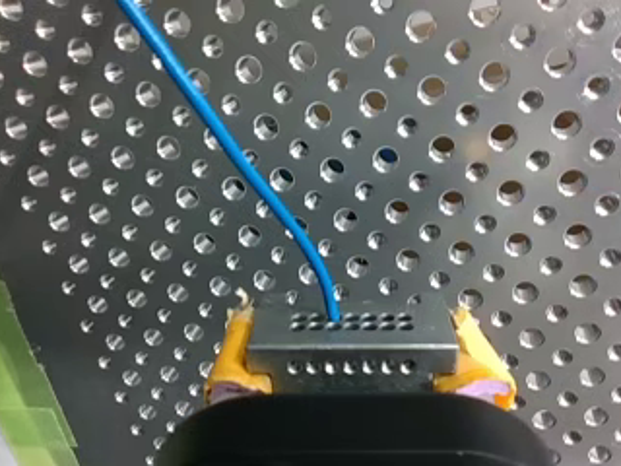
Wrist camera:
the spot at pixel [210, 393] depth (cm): 11.5
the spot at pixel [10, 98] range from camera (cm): 23.2
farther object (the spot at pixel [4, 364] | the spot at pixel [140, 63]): spot at pixel [4, 364]
